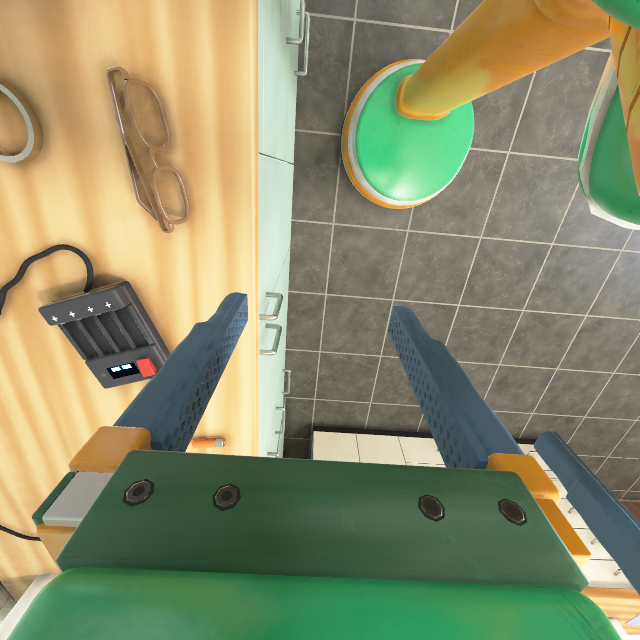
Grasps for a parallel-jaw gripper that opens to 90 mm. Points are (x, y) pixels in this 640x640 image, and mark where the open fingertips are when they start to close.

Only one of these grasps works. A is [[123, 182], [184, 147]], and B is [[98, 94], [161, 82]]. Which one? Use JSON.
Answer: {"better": "A", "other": "off_balance"}

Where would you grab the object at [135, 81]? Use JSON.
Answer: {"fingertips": [[123, 161], [183, 158]]}

